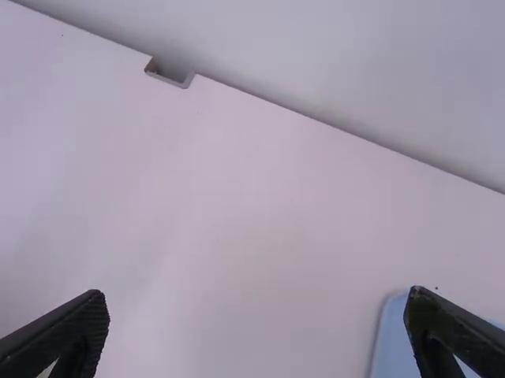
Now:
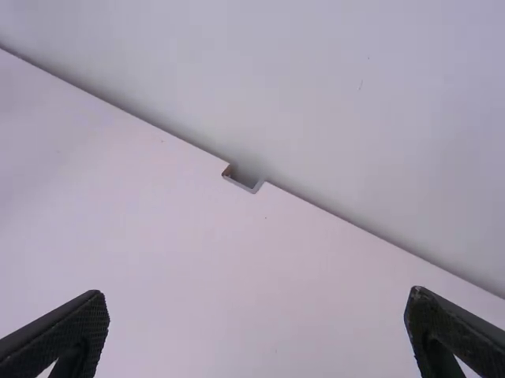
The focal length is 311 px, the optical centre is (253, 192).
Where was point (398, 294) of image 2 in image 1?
[345, 175]
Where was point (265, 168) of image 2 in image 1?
[195, 59]
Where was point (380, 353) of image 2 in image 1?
[329, 231]
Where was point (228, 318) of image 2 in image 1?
[174, 222]
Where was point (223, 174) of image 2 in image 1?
[147, 70]
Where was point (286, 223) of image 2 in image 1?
[225, 117]
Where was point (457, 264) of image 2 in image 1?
[399, 139]
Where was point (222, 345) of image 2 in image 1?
[172, 248]
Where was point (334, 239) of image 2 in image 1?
[278, 128]
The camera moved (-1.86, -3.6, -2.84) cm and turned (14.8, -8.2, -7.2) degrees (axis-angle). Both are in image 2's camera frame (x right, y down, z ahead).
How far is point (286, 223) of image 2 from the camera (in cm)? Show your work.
Same point in image 1: (225, 117)
Lens distortion: small
Corrected for the turn = (225, 117) rotated by (-14.8, 8.2, 7.2) degrees = (274, 199)
Shift in y = 199 − 223 = -24 px
Pixels from centre = 199 − 192 = 7 px
Depth = (focal length × move down − pixels from centre × move ahead) ÷ shift = (311 × (-3.6) − 7 × (-2.84)) ÷ (-24) = (-1119.6 − (-19.88)) ÷ (-24) = -1099.72 ÷ (-24) = 45.8 cm
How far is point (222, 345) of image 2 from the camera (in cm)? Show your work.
Same point in image 1: (172, 248)
Lens distortion: small
Corrected for the turn = (172, 248) rotated by (-14.8, 8.2, 7.2) degrees = (202, 325)
Shift in x = 202 − 222 = -20 px
Pixels from centre = 202 − 253 = -51 px
Depth = (focal length × move right − pixels from centre × move ahead) ÷ shift = (311 × (-1.86) − (-51) × (-2.84)) ÷ (-20) = (-578.46 − 144.84) ÷ (-20) = -723.3 ÷ (-20) = 36.2 cm
